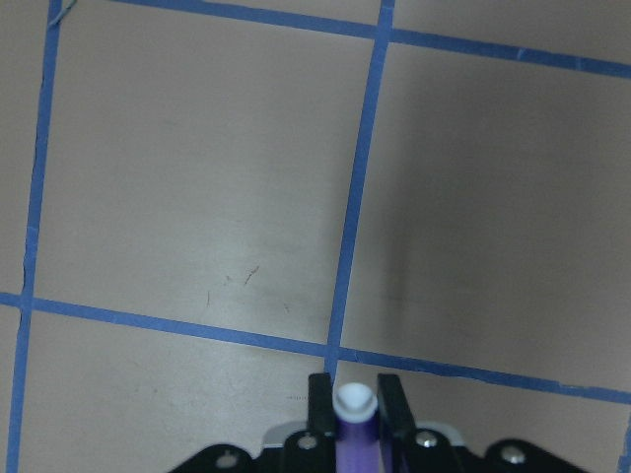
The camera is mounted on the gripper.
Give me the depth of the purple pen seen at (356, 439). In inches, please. 4.5 in
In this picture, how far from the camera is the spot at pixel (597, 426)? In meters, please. 0.355 m
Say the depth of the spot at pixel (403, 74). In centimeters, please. 33.4 cm
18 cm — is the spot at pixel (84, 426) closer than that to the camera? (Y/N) N
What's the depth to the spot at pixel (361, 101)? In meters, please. 0.336 m
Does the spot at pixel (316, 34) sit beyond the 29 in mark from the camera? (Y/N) N
